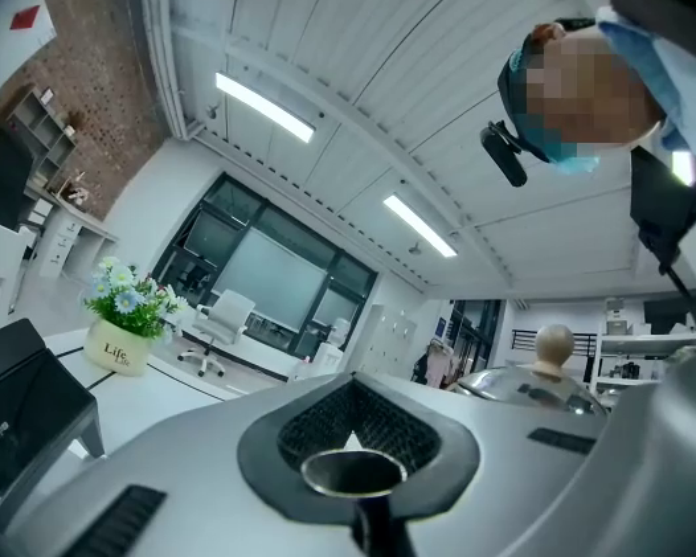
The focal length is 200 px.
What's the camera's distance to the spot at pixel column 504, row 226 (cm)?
199.6 cm

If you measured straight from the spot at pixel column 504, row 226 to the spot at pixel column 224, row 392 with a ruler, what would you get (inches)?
112.5 in

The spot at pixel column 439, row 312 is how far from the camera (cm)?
472.8 cm

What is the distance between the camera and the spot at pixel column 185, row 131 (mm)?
2108 mm

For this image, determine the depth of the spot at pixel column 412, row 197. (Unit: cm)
234.7 cm

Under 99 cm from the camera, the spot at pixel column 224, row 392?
Yep

